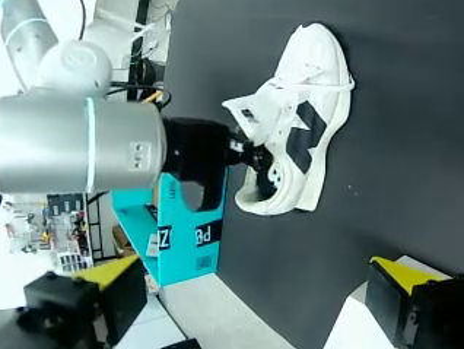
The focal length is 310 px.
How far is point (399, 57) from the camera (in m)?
0.351
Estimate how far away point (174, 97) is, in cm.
84.7
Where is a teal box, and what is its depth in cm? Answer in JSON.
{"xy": [175, 243], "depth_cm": 62.1}
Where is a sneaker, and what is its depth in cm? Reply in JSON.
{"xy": [298, 110], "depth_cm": 40.8}
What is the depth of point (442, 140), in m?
0.316
